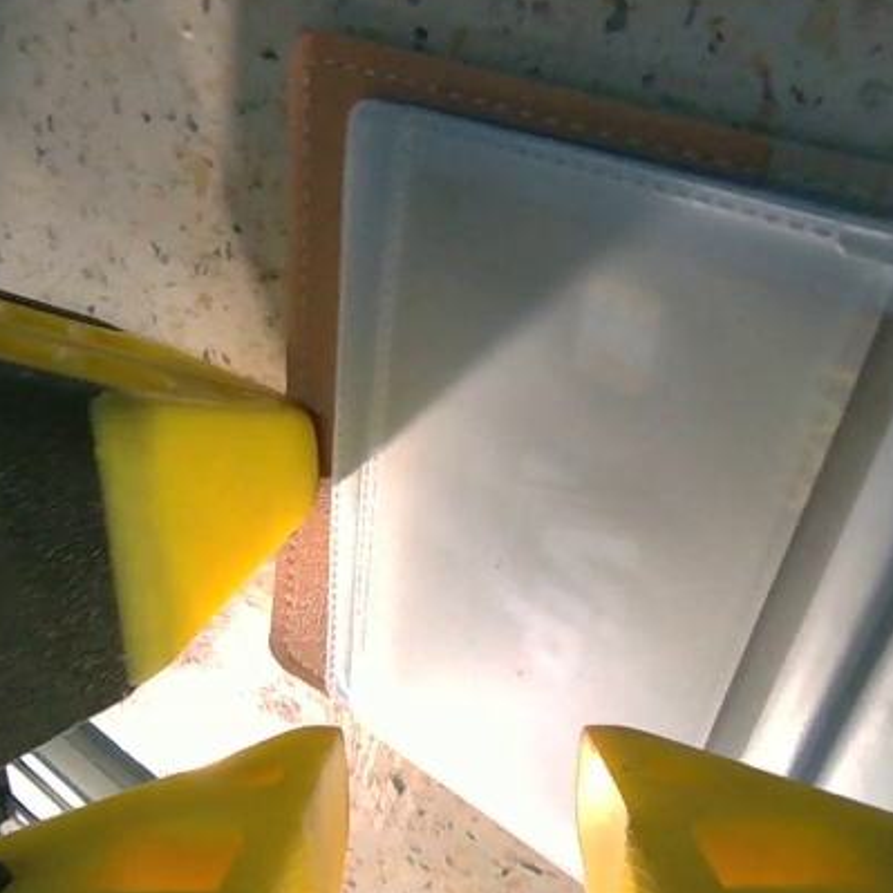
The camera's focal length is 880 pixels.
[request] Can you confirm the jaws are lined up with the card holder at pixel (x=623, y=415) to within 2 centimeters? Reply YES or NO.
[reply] NO
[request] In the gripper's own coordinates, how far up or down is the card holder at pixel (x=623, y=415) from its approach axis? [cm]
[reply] You'd move 3.4 centimeters up.
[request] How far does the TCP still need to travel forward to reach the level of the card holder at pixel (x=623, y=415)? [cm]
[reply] 1.7 centimeters in the pointing direction.
